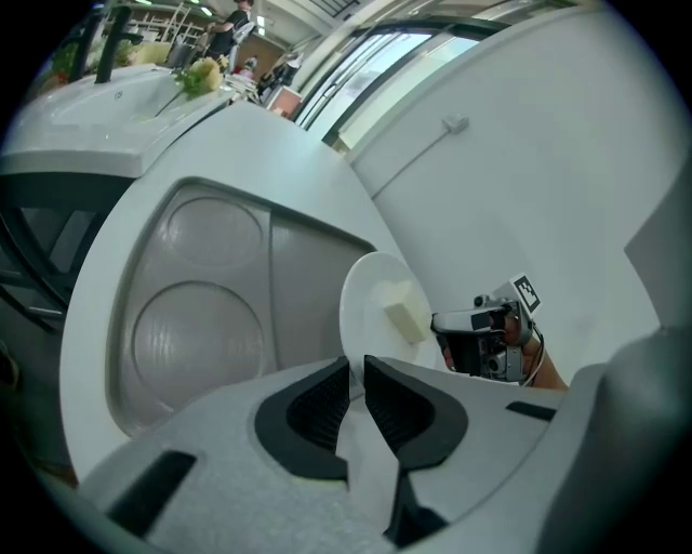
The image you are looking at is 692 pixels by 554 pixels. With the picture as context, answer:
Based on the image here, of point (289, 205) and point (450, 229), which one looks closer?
point (289, 205)

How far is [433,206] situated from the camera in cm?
57.8

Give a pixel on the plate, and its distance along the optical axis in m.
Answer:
(371, 308), 0.139 m

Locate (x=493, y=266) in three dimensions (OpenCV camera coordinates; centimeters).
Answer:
(49.4, -3.6, 45.0)

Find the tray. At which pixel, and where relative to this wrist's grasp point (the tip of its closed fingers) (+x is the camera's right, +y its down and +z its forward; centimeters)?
[207,292], offset (-13.2, -4.0, 0.6)

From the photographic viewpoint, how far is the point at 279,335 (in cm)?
15.3

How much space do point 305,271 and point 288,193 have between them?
7.56 inches

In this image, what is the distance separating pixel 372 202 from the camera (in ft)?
2.31

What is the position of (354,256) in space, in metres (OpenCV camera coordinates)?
(0.010, -0.038, 0.307)

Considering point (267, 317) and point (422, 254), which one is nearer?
point (267, 317)

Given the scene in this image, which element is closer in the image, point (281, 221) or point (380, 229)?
point (281, 221)

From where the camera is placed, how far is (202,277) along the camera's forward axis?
0.382 ft

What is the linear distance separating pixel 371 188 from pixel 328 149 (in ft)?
1.10

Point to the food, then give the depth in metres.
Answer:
(406, 320), 0.147 metres

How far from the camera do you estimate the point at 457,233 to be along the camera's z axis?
1.721 ft

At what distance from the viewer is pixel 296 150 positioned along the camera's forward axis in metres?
0.46

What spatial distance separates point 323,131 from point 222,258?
2.09m

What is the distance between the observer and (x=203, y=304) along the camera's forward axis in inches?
4.35

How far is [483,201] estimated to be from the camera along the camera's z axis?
1.490 feet

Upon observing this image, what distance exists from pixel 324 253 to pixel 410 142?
29.92 inches
